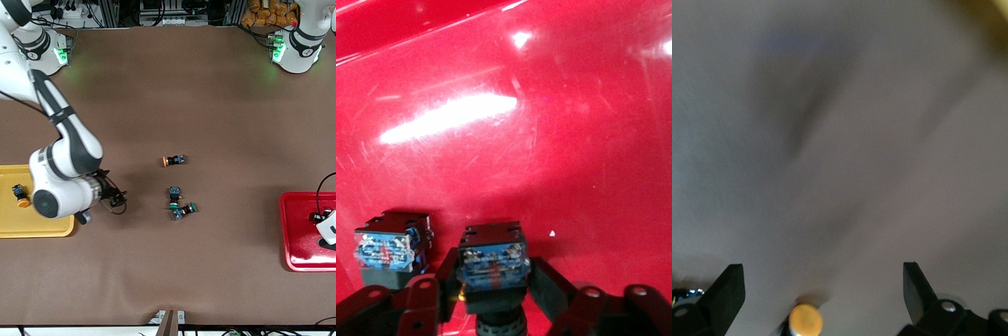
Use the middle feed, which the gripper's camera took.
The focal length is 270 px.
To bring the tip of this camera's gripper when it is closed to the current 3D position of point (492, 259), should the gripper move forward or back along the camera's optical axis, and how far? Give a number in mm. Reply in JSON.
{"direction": "back", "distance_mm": 31}

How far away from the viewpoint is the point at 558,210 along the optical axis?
16.2 centimetres

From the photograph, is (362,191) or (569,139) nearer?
(569,139)

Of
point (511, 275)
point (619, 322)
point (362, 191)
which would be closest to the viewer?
point (619, 322)

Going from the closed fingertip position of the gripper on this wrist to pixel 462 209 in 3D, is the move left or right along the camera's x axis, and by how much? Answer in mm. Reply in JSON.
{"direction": "left", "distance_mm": 23}

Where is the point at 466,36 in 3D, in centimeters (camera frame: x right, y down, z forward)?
(-2.0, -7.0, 14.5)

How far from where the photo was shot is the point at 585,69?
0.139m

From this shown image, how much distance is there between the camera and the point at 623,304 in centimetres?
10.0

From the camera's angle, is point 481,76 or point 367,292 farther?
point 481,76

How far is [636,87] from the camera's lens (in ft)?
0.450

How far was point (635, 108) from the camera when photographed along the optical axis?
0.140 m

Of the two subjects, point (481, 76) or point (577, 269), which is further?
point (577, 269)

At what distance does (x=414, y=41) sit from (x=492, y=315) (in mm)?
150

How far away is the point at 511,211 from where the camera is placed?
0.168 meters

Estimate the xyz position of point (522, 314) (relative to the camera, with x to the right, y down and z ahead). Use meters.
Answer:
(0.010, 0.077, 0.141)

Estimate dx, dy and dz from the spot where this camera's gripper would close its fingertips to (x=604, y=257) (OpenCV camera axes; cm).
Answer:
(6.6, -0.8, 0.2)

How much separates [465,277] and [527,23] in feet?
0.432

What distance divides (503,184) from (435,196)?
46mm

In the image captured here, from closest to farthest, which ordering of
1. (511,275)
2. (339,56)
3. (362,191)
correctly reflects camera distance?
(511,275)
(339,56)
(362,191)

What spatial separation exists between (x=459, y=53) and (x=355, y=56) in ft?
0.201

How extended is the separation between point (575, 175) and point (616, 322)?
0.080 m

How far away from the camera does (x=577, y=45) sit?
13.7 centimetres

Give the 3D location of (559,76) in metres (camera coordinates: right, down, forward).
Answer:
(0.029, -0.049, 0.142)

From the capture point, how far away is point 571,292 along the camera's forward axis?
110mm

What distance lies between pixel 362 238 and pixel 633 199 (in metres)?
0.157

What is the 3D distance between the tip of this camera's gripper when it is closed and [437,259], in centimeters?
4.8

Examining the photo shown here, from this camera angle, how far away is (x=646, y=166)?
0.147 meters
